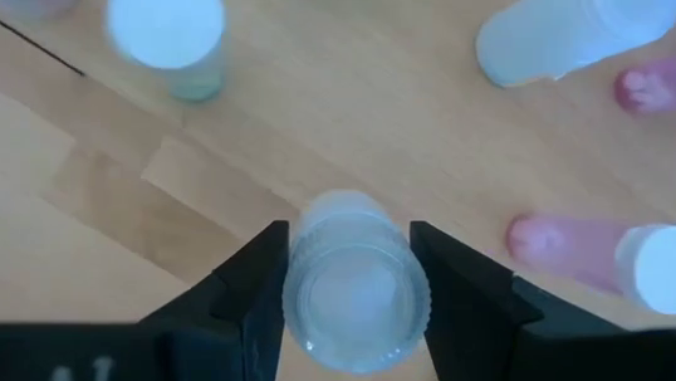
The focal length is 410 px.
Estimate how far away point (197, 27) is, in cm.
9.7
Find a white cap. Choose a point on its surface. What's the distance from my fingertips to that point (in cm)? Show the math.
Where the fingertips would meet: pixel (349, 239), depth: about 10.9 cm
White cap: pixel (166, 16), depth: about 9.6 cm
Forward = object depth - fingertip depth = 9.6 - 10.9 = -1.3 cm
Right of the fingertips: about -4.5 cm
Down from the fingertips: about -5.5 cm
Straight-line distance = sqrt(forward^2 + right^2 + down^2) = sqrt((-1.3)^2 + (-4.5)^2 + (-5.5)^2) = 7.2 cm
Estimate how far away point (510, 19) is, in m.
0.156
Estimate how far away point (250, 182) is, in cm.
16.0
